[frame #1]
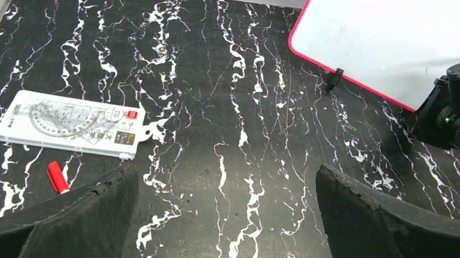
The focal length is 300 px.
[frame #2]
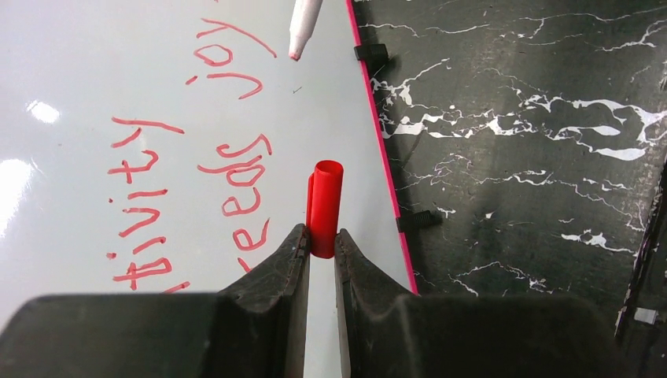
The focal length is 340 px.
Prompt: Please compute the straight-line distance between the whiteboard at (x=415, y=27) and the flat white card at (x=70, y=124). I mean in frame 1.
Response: 548 millimeters

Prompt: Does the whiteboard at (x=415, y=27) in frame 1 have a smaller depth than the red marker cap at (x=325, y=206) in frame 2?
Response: No

